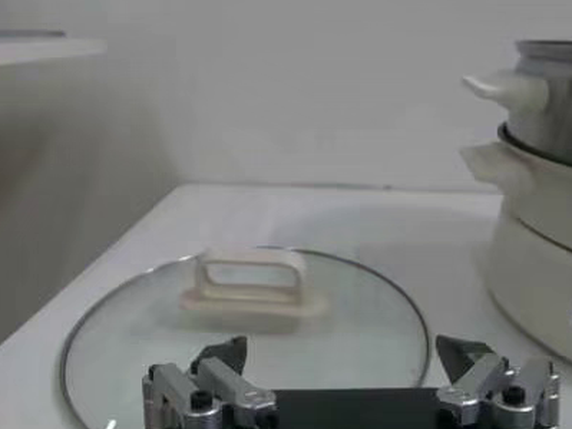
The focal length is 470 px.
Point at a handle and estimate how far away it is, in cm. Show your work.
Pixel: (519, 91)
Edges: (472, 91), (548, 91)
Span in the image = 548 - 472 = 76 px
True span ≈ 5.0 cm
Distance from the camera = focal length * true span / span in the image = 470 * 5.0 / 76 = 30.9 cm
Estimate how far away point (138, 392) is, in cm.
32.3
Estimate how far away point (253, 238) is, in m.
0.554
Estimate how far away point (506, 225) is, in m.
0.386
